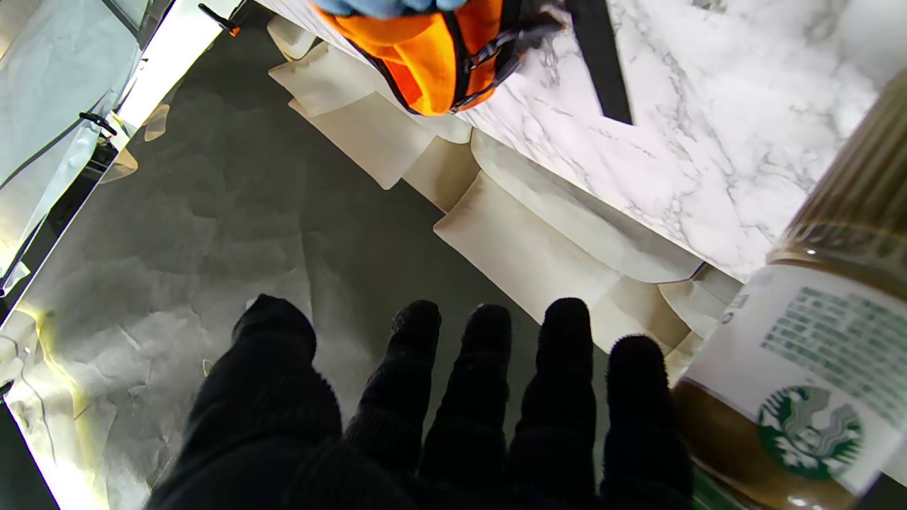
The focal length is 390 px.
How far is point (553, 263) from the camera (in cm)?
65.2
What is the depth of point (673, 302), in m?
0.579
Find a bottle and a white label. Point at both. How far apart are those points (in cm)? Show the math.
Bottle: at (791, 387), depth ~ 9.6 cm
White label: at (801, 358), depth ~ 9.7 cm
Gap across the image ~ 0.8 cm
Depth gap = 9.7 - 9.6 = 0.1 cm
Distance = sqrt(gap across the image**2 + depth gap**2) = sqrt(0.8**2 + 0.1**2) = 0.8 cm
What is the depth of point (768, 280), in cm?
11.1
